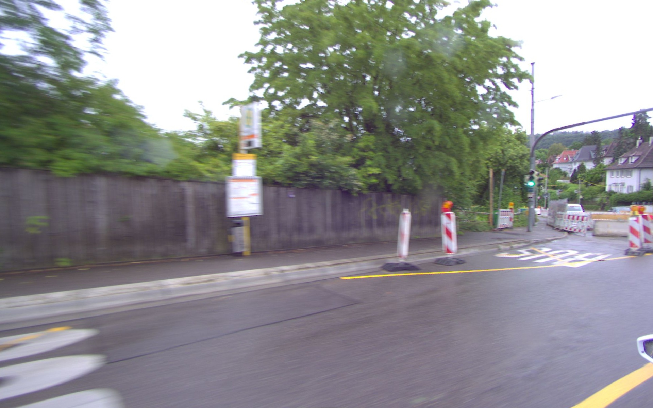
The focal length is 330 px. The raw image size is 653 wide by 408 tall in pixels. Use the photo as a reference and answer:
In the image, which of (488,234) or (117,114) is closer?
(117,114)

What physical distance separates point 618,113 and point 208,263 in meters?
18.1

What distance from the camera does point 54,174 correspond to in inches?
233

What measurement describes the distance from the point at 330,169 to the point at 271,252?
2.71 m

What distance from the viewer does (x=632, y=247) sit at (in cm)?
1115

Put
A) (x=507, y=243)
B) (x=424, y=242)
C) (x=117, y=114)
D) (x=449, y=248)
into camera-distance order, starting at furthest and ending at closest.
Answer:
(x=507, y=243) → (x=424, y=242) → (x=449, y=248) → (x=117, y=114)

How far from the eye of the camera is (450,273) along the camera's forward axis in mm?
7012

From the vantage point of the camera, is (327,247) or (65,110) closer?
(65,110)

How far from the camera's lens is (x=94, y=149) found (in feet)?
19.9

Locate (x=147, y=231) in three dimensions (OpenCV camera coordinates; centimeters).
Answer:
(-375, 50, 692)

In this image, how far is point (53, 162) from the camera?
583 centimetres

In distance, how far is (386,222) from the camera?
39.0 feet

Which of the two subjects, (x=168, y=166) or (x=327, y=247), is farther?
(x=327, y=247)

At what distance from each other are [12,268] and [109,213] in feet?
5.30

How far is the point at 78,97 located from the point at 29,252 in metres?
2.85

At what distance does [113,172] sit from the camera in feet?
21.2

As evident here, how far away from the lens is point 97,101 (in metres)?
6.33

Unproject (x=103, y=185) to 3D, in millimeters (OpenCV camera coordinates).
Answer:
(-4284, -375, 6373)

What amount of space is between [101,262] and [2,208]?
168cm

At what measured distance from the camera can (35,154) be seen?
562 centimetres

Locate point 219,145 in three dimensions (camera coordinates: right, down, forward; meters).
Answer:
(-3.25, -1.74, 9.98)

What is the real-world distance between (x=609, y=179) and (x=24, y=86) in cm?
9166

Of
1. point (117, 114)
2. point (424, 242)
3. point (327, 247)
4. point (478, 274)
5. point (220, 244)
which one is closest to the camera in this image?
point (117, 114)
